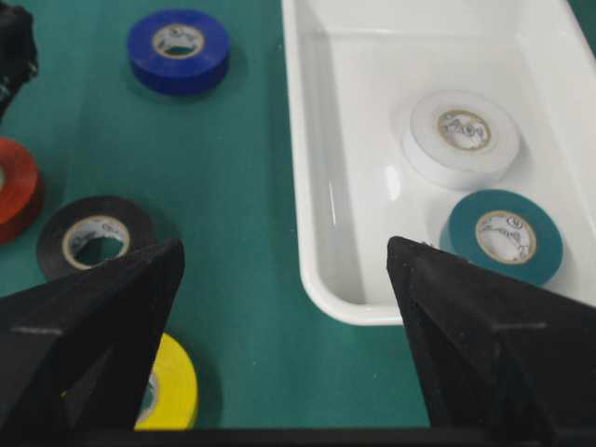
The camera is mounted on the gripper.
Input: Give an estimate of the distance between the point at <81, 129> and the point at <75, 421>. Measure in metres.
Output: Approximately 0.333m.
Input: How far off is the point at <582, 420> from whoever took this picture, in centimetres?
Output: Approximately 7.7cm.
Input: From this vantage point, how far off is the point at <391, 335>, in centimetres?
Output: Approximately 34.6cm.
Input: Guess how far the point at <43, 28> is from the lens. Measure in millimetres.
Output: Approximately 464mm.
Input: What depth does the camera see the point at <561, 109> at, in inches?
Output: Approximately 17.5in.
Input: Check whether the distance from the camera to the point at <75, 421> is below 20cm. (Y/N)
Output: Y.
